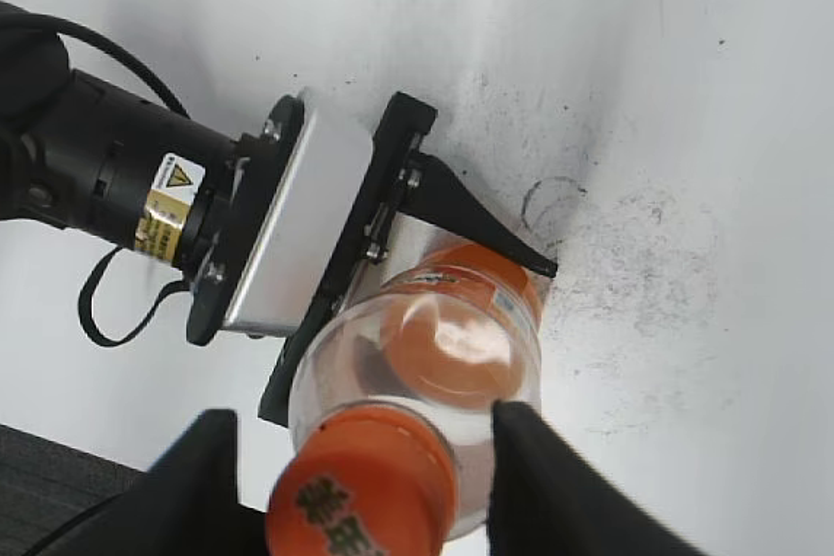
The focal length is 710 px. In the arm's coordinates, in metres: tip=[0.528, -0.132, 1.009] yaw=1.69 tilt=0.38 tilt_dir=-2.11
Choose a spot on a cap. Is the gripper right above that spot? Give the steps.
Cap: at (361, 523)
Going straight down, the gripper lands at: (364, 462)
Error right in the image ~ 0.004 m
Error up in the image ~ -0.002 m
Image right, in the arm's axes = (cos(yaw), sin(yaw)) = (cos(1.69), sin(1.69)) = (-0.119, 0.993)
Image up, in the arm's axes = (-sin(yaw), cos(yaw)) = (-0.993, -0.119)
Move = error right * image right + error up * image up = 0.004 * (-0.119, 0.993) + (-0.002) * (-0.993, -0.119) = (0.002, 0.004) m
Target = tip + move = (0.528, -0.132) + (0.002, 0.004) = (0.530, -0.128) m
Distance to move = sqrt(0.002**2 + 0.004**2) = 0.004 m
Lined up (within 0.02 m)? 0.004 < 0.02, so yes
